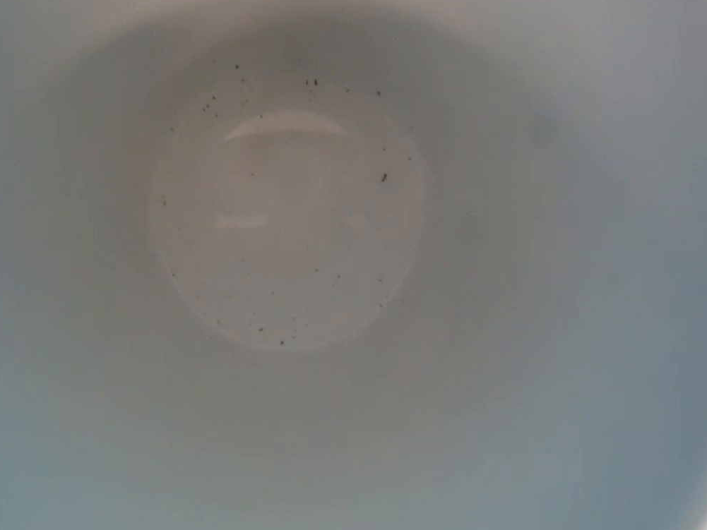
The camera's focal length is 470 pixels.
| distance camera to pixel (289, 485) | 7.3 centimetres |
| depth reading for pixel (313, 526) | 6.6 centimetres |
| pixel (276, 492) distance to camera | 7.2 centimetres |
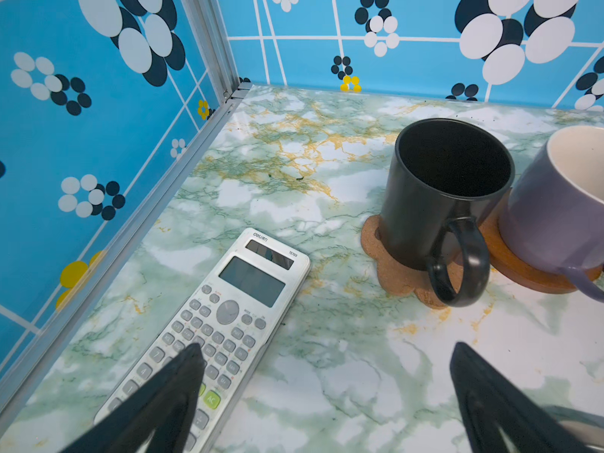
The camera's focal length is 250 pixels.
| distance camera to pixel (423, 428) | 17.5 centimetres |
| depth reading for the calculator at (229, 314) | 22.1 centimetres |
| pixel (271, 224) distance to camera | 28.4 centimetres |
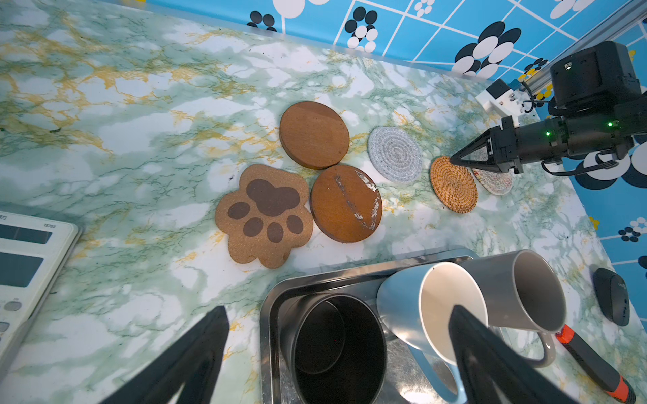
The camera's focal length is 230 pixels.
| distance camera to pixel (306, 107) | 35.9 centimetres |
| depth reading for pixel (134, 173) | 25.7 centimetres |
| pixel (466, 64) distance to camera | 58.9 centimetres |
